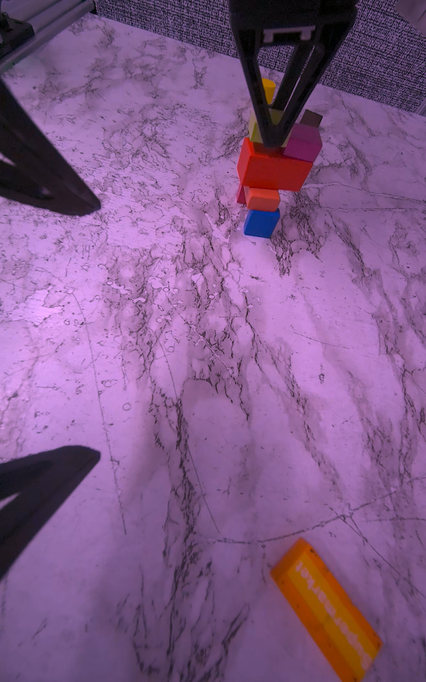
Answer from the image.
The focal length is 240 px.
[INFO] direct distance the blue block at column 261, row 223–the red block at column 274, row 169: 0.049 metres
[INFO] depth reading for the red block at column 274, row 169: 0.227 metres
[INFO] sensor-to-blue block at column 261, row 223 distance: 0.259 metres
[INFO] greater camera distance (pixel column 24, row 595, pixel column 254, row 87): pixel column 254, row 87
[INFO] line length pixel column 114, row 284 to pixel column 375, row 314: 0.250 metres
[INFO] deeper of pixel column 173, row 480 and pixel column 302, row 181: pixel column 302, row 181
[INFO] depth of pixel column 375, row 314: 0.256 metres
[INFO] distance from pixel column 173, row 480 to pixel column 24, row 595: 0.086 metres
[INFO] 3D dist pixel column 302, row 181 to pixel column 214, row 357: 0.195 metres
